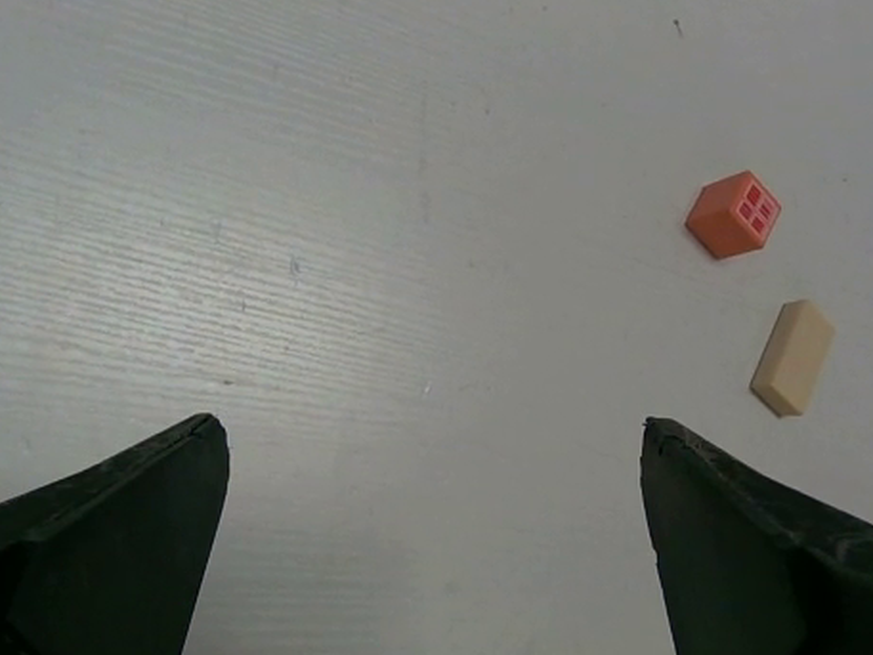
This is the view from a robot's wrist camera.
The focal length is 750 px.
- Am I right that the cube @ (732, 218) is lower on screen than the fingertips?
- no
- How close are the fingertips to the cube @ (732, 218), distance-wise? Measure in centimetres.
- about 27.7 cm
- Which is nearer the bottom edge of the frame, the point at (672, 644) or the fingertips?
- the point at (672, 644)
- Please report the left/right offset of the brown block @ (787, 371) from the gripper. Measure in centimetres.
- right 18.2 cm
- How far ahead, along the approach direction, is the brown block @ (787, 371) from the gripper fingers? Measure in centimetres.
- about 16.6 cm
